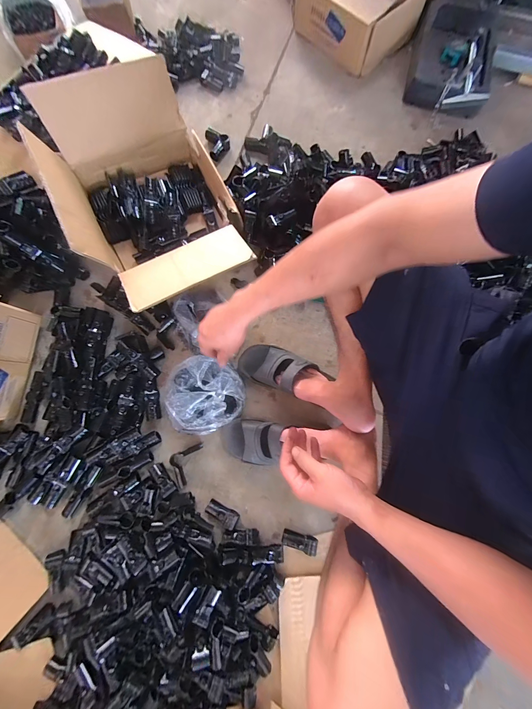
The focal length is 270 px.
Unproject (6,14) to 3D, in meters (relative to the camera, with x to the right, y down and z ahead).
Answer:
(-0.968, -1.268, 1.015)

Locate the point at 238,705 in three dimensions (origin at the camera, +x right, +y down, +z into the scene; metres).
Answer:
(-0.057, 0.736, 0.572)

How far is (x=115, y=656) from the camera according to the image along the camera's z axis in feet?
1.78

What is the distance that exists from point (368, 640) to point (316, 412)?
41.9 centimetres

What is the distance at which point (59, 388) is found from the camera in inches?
26.92

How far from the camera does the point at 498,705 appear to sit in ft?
2.04

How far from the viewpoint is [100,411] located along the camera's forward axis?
681 mm

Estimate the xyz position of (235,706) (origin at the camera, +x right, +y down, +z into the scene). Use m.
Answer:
(-0.063, 0.739, 0.572)

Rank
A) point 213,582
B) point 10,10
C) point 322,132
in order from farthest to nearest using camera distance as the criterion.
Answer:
point 10,10
point 322,132
point 213,582

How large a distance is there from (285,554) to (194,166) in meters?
1.08

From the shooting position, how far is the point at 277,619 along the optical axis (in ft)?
2.03

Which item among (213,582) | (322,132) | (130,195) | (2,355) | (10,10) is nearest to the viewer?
(213,582)

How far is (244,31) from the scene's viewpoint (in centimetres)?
107.2

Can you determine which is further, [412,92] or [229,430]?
[412,92]

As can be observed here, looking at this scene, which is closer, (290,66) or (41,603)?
(41,603)

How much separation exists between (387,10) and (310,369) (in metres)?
1.17

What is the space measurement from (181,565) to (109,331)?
59.6 centimetres

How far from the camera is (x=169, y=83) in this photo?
665 millimetres

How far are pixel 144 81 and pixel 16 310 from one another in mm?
632

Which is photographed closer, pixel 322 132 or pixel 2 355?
pixel 2 355

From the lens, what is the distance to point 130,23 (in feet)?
3.37

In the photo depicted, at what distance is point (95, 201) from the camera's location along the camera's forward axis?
73.0 cm

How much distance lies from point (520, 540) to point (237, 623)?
556 millimetres
